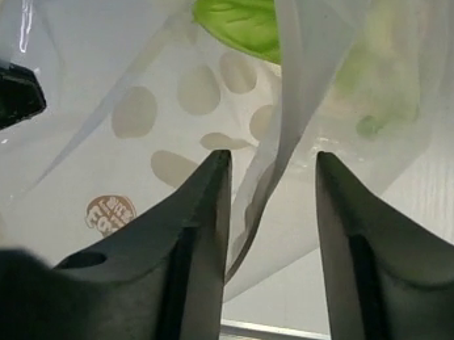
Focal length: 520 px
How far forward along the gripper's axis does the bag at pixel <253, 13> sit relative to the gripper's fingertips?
107 millimetres
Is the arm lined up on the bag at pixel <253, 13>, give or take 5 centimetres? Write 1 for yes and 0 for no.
1
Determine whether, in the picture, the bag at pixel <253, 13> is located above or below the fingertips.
above
